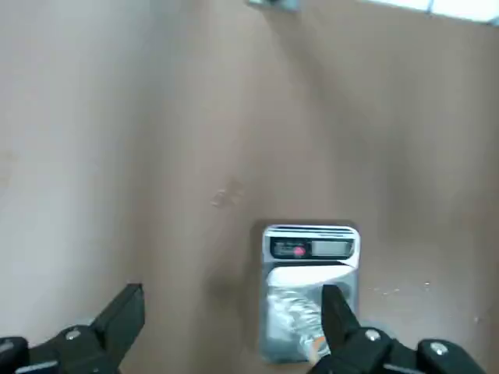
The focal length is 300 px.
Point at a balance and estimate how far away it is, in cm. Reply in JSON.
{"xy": [310, 264], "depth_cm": 46.0}
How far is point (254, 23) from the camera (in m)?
0.45
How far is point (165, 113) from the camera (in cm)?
43.6
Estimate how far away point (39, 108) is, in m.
0.41
